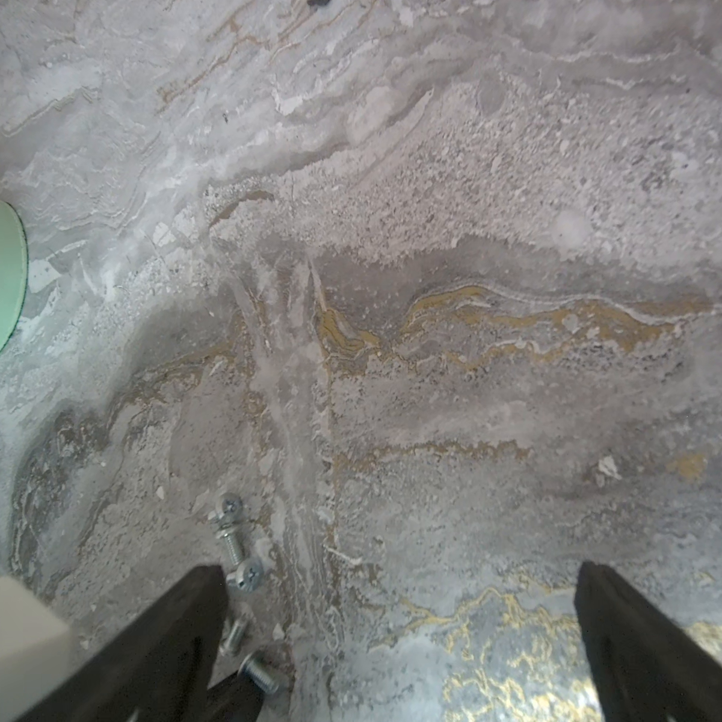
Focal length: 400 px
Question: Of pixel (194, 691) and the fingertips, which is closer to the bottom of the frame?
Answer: Pixel (194, 691)

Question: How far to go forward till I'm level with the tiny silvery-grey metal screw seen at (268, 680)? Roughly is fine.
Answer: 3 cm

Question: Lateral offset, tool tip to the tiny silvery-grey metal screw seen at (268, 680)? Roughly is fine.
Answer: Left 6 cm

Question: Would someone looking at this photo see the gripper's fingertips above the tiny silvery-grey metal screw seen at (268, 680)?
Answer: Yes

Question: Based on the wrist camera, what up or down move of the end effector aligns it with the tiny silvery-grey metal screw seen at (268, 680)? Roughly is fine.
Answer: Down 10 cm

